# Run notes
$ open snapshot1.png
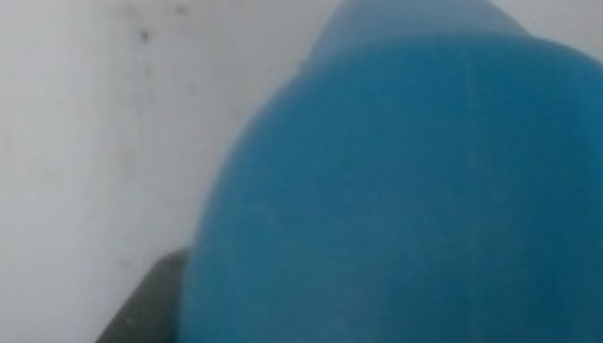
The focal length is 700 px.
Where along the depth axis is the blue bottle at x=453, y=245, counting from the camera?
6.9 cm
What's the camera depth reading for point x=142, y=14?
26.8 cm
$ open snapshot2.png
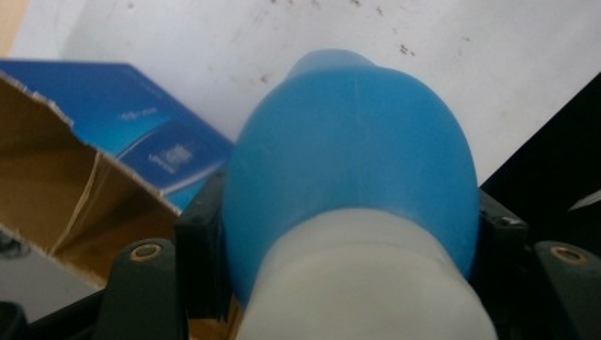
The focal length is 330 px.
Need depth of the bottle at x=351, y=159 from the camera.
7.2 cm
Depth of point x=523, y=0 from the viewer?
30.1 cm
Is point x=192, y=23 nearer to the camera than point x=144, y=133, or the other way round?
Point x=144, y=133
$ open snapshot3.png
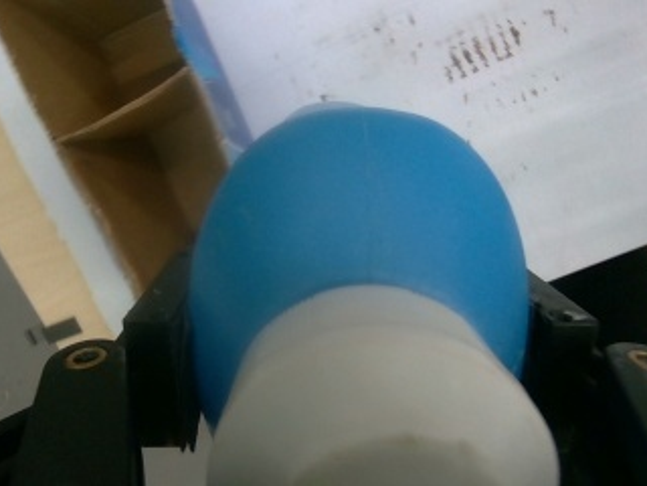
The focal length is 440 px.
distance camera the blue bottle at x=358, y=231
7.1 cm
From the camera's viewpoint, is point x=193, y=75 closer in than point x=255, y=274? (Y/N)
N
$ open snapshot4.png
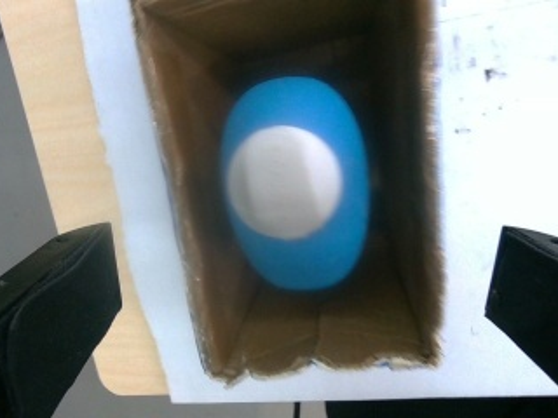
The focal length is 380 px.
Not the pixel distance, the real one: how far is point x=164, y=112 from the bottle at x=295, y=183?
6.4 cm
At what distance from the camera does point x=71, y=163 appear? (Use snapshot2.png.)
32.2 cm
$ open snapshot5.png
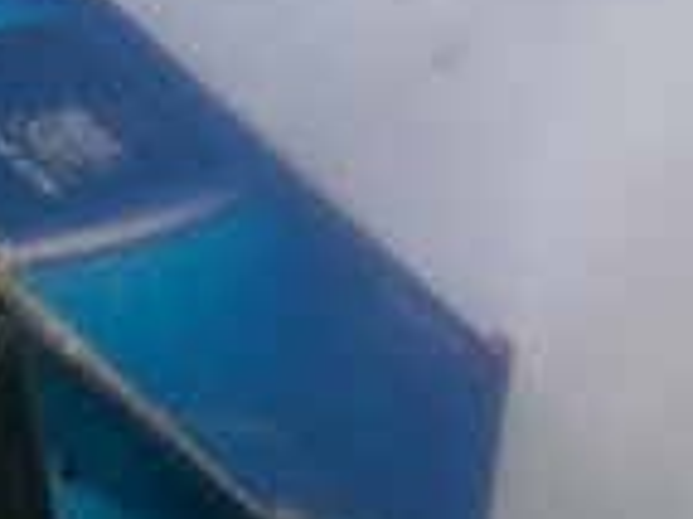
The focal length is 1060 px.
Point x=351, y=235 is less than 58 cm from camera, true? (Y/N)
Y
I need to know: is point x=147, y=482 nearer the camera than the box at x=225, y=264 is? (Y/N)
Y
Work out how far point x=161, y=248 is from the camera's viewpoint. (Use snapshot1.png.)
29.2 cm
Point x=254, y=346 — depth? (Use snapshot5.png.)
21.6 cm
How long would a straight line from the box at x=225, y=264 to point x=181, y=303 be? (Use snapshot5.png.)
3.0 cm
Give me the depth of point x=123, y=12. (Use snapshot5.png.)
32.6 cm
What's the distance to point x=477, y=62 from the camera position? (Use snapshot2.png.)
32.2 cm
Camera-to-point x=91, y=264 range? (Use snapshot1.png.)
30.0 cm
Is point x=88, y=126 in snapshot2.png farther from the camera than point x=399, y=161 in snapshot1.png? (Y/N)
Y
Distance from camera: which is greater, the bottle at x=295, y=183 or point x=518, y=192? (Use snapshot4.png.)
Point x=518, y=192
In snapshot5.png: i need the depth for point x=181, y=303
20.8 cm
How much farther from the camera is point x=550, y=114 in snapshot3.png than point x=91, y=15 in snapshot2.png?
8.4 cm
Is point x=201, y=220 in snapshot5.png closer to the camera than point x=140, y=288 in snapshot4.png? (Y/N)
Y
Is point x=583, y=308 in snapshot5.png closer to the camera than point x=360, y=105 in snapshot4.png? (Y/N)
N
